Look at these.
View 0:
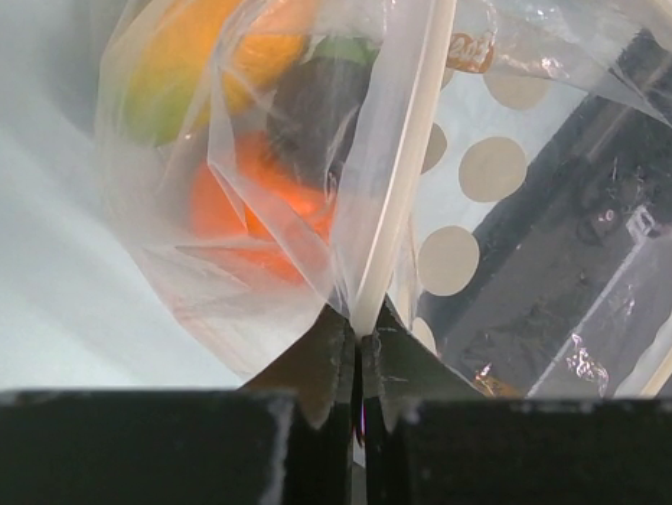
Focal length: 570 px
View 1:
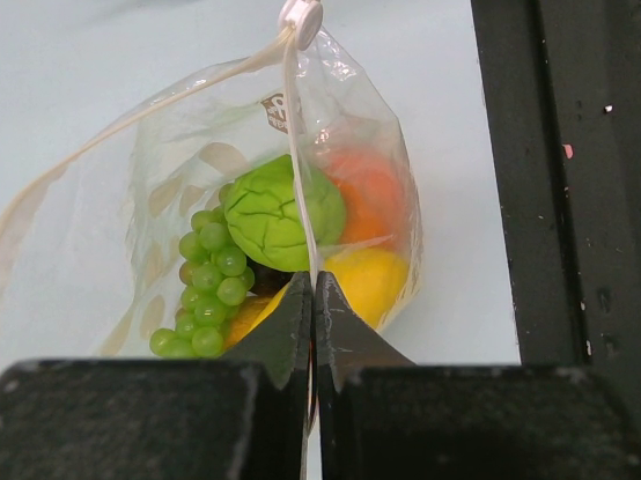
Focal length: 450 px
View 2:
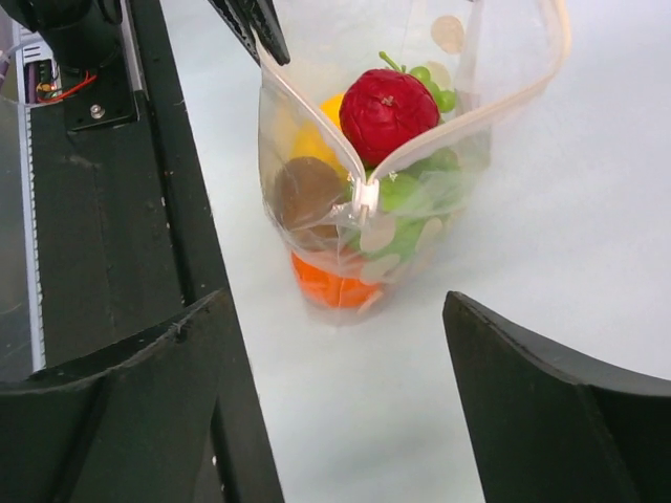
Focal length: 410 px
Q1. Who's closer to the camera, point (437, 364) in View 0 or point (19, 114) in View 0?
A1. From the camera's viewpoint, the closer of point (437, 364) in View 0 and point (19, 114) in View 0 is point (437, 364) in View 0.

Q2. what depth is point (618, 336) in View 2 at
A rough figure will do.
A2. Point (618, 336) in View 2 lies at roughly 36 cm from the camera.

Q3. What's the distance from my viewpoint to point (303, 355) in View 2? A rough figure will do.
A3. The range from the camera to point (303, 355) in View 2 is 35 cm.

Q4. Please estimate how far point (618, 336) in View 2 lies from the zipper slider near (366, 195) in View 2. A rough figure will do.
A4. Going straight from point (618, 336) in View 2 to the zipper slider near (366, 195) in View 2 covers 30 cm.

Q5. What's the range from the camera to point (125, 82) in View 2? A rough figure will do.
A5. Looking through the camera, point (125, 82) in View 2 is about 45 cm away.

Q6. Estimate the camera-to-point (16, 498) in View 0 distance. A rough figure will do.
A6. The z-distance from the camera to point (16, 498) in View 0 is 3 cm.

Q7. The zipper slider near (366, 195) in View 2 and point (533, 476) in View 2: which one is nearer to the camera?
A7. When the zipper slider near (366, 195) in View 2 and point (533, 476) in View 2 are compared by distance to the camera, the closer is point (533, 476) in View 2.

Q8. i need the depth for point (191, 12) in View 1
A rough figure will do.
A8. The estimated depth of point (191, 12) in View 1 from the camera is 40 cm.

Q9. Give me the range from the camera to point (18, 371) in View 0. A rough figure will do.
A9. The z-distance from the camera to point (18, 371) in View 0 is 28 cm.

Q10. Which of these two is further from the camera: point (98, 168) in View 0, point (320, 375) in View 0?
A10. Of the pair point (98, 168) in View 0 and point (320, 375) in View 0, the one farther out is point (98, 168) in View 0.

